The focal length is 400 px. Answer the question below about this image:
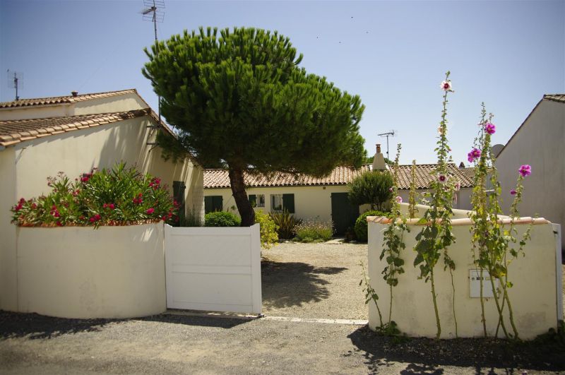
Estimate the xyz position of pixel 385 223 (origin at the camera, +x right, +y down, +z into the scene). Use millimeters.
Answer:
(1371, 477, 5359)

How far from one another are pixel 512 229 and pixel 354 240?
13.6 meters

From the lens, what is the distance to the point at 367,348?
5.02 m

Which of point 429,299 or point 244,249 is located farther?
point 244,249

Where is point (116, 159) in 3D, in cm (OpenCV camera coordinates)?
(-394, -67, 962)

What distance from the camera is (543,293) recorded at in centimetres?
505

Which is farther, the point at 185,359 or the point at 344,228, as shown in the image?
the point at 344,228

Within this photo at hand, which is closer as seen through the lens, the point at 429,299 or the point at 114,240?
the point at 429,299

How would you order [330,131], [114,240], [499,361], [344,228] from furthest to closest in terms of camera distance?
1. [344,228]
2. [330,131]
3. [114,240]
4. [499,361]

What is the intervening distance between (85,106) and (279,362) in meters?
10.4

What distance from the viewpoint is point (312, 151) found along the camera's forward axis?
10.4m

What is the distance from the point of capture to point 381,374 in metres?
4.29

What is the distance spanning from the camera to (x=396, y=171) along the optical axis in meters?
5.98

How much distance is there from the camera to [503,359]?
4562 millimetres

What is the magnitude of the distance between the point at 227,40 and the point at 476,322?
8702 millimetres

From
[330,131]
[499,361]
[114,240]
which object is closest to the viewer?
[499,361]

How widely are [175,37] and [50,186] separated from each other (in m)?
5.30

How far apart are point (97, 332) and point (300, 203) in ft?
52.9

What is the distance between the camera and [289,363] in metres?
4.63

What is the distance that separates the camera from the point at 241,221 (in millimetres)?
12016

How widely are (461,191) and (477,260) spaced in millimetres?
18049

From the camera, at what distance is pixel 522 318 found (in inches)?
199

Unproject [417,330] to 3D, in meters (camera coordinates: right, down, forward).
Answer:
(1.74, 1.85, 5.22)
